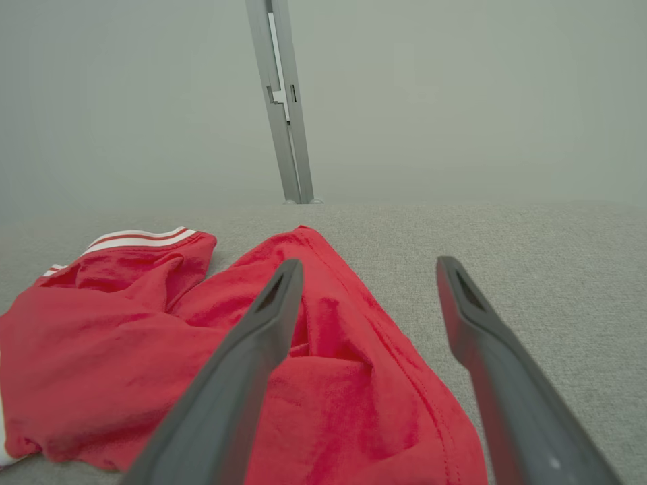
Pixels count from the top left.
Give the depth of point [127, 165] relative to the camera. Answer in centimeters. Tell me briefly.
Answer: 85 centimeters or so.
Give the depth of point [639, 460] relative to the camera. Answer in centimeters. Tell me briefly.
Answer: 15 centimeters or so.
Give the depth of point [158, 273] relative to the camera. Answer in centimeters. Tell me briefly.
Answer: 28 centimeters or so.
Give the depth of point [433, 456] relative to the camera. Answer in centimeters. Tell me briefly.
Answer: 14 centimeters or so.
